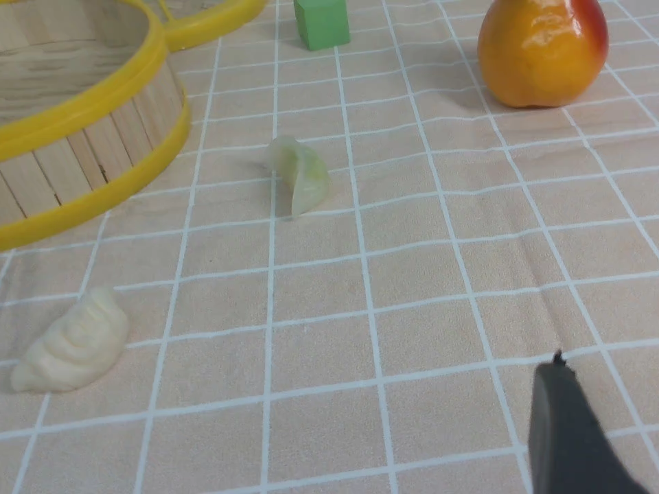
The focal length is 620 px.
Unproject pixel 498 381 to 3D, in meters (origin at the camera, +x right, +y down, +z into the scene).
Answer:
(0.070, 0.056, 0.253)

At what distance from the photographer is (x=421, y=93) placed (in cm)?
43.5

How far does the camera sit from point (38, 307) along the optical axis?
0.326m

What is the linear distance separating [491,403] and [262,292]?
12.4cm

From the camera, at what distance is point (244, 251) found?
336mm

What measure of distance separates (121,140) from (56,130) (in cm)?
3.8

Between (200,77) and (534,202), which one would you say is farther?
(200,77)

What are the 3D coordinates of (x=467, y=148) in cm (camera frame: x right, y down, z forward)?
(8.5, -6.1, 37.9)

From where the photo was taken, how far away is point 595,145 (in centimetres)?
36.5

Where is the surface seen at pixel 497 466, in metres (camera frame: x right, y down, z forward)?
(0.062, 0.082, 0.226)

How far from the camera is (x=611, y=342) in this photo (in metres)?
0.259

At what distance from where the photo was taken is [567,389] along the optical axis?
96 mm

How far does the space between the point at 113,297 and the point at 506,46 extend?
0.260 m

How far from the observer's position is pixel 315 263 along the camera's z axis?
1.052 feet

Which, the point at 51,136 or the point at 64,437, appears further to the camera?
the point at 51,136

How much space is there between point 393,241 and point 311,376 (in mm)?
91

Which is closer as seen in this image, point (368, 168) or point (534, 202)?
point (534, 202)

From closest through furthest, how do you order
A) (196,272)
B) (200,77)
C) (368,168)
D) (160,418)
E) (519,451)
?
(519,451), (160,418), (196,272), (368,168), (200,77)

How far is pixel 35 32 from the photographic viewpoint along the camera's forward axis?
485 millimetres

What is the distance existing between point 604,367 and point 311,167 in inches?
7.38

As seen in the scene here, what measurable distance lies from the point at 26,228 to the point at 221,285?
0.398 feet

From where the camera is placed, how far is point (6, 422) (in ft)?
0.903

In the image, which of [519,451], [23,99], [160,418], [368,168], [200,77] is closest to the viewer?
[519,451]
